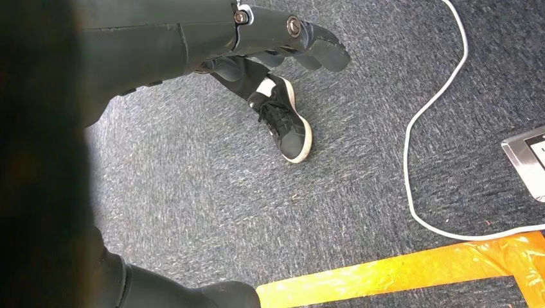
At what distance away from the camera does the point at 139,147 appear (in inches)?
37.87

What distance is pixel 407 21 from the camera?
0.56 metres

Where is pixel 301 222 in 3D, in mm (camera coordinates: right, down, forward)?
(59, 146, 574)

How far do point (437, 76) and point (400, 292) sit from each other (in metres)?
0.39

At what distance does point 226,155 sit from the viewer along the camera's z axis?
28.94 inches

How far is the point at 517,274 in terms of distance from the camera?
15.07 inches

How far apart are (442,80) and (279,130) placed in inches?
12.58

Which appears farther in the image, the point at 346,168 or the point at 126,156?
the point at 126,156

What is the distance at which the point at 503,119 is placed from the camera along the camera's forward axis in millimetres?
433

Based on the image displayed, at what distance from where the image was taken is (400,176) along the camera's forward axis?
493 millimetres

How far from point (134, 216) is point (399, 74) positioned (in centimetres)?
85.0

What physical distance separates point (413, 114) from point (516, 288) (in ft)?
0.98

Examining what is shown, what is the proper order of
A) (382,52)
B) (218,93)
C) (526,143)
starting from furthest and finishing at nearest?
(218,93)
(382,52)
(526,143)

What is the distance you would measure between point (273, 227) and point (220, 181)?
201mm

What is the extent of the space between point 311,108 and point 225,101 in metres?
0.27

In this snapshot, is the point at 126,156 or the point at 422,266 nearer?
the point at 422,266

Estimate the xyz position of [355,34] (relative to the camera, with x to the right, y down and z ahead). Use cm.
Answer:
(18.4, -26.2, 61.4)

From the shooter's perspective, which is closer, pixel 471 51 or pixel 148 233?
pixel 471 51

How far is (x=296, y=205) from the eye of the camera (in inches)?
23.24

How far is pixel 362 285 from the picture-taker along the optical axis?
483 mm

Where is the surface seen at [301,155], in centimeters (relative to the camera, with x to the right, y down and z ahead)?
(6.0, 0.8, 58.2)

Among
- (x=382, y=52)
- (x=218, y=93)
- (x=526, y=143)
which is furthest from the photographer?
(x=218, y=93)

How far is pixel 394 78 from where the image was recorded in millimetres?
543
